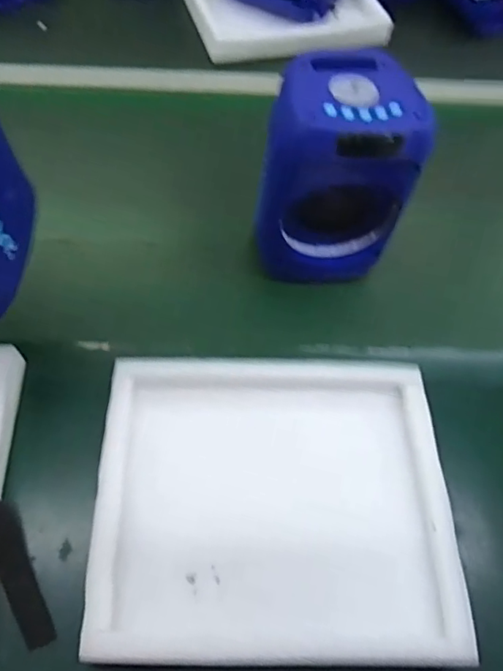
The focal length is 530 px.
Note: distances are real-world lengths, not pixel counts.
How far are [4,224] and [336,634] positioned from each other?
1.609ft

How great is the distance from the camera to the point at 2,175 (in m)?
0.45

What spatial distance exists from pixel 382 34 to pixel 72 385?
889 mm

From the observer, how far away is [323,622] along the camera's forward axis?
0.53 m

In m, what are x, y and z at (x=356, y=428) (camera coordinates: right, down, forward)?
(0.119, 0.105, 0.630)

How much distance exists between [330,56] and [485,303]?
55.2 centimetres

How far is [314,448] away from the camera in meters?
0.62

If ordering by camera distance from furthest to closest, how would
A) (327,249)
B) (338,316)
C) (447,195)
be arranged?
(447,195), (338,316), (327,249)

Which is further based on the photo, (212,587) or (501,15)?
(501,15)

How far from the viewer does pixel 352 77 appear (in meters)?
0.60

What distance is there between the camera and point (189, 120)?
61.3 centimetres

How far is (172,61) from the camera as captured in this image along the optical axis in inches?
44.49

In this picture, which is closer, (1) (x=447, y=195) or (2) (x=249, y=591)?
(2) (x=249, y=591)

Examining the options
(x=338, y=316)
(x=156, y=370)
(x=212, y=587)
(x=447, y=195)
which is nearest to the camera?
(x=212, y=587)

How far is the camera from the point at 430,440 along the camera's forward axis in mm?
597

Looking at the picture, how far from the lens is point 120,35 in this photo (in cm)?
110.1

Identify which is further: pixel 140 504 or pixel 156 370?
pixel 156 370

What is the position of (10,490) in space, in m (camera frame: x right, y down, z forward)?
(-0.256, 0.164, 0.559)

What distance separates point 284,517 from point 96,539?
7.65 inches

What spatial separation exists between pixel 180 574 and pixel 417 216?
0.76m

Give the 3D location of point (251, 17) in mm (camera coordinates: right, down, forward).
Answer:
(1, -603, 982)

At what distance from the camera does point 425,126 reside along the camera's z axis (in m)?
0.57

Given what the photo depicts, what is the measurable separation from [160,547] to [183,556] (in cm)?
2.4
